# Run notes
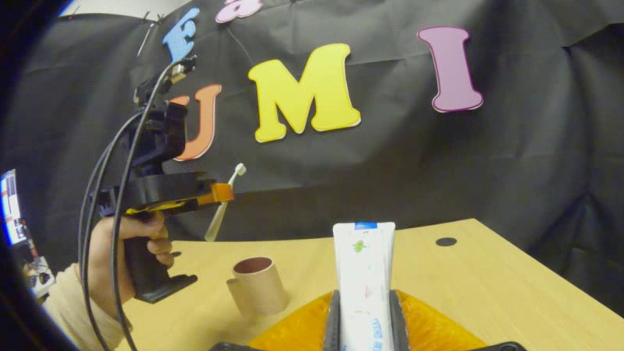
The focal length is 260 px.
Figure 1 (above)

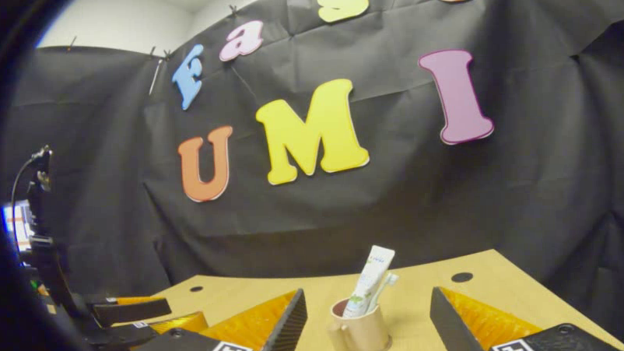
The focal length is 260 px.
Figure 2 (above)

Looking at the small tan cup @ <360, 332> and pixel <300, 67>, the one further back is pixel <300, 67>.
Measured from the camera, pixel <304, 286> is sixty-five centimetres away.
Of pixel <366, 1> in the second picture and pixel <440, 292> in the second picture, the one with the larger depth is pixel <366, 1> in the second picture.
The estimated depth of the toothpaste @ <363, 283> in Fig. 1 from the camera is twelve centimetres.
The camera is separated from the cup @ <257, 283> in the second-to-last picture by thirty-five centimetres.
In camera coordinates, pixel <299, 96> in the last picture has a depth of eighty centimetres.
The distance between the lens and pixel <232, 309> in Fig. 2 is fifty-seven centimetres.
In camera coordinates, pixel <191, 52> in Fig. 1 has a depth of ninety-three centimetres.
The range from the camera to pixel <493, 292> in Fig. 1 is twenty-seven centimetres.
